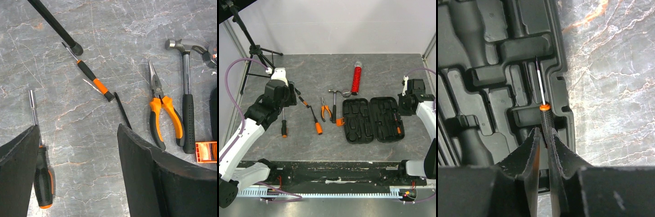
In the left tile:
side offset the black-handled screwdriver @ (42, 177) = Left: 6.0 cm.
